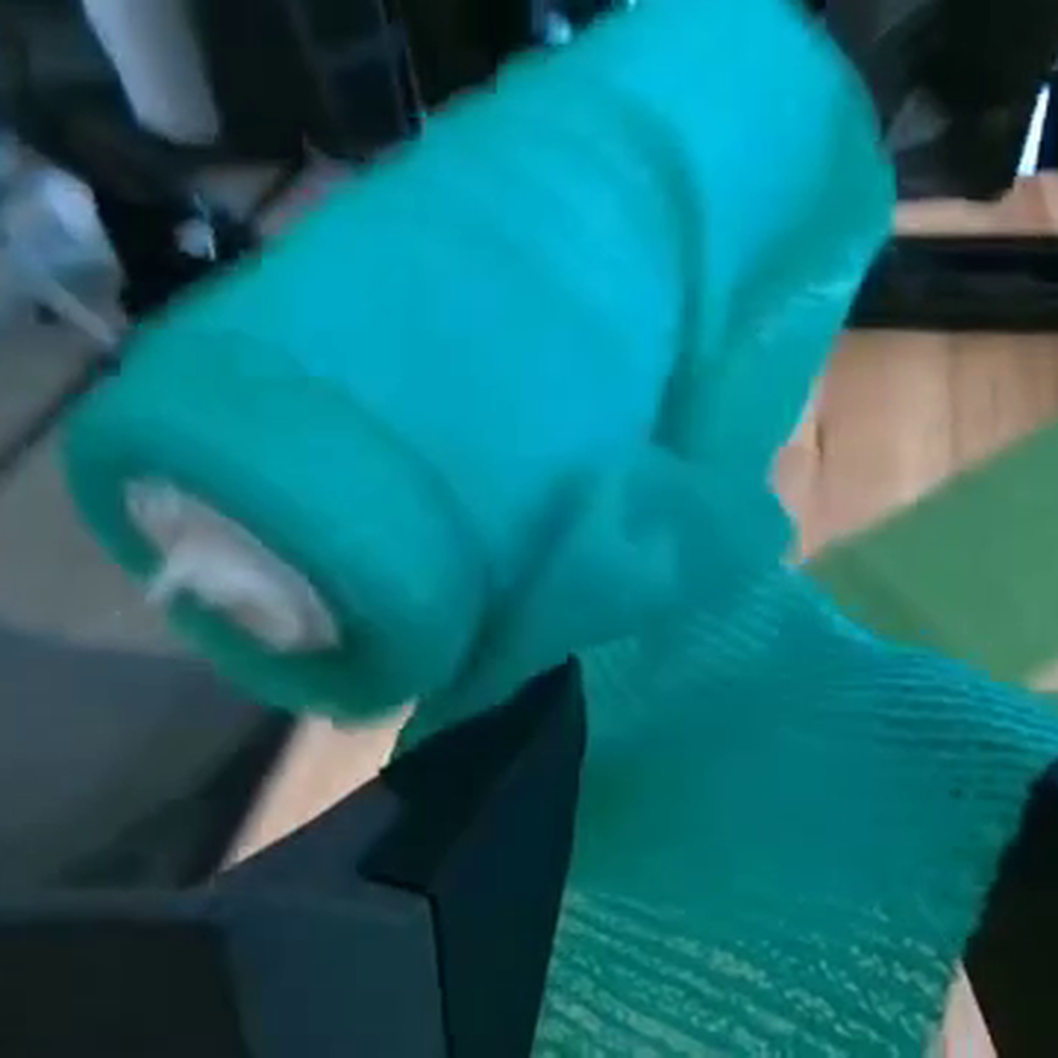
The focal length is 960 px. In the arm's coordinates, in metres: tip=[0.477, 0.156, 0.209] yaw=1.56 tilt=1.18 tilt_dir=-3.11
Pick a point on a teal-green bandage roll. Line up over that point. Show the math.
Teal-green bandage roll: pixel (495, 324)
Where the gripper would land: below the picture
Error right in the picture ≈ -0.021 m
Error up in the picture ≈ 0.012 m
Picture right, in the arm's axes = (cos(yaw), sin(yaw)) = (cos(1.56), sin(1.56)) = (0.011, 1.000)
Picture up, in the arm's axes = (-sin(yaw), cos(yaw)) = (-1.000, 0.011)
Move = error right · picture right + error up · picture up = -0.021 · (0.011, 1.000) + 0.012 · (-1.000, 0.011) = (-0.012, -0.021) m
New position = tip + move = (0.477, 0.156) + (-0.012, -0.021) = (0.465, 0.135) m
Length of the move = √((-0.012)² + (-0.021)²) = 0.024 m
Lined up before moving (within 0.02 m)? 0.024 ≥ 0.02, so no
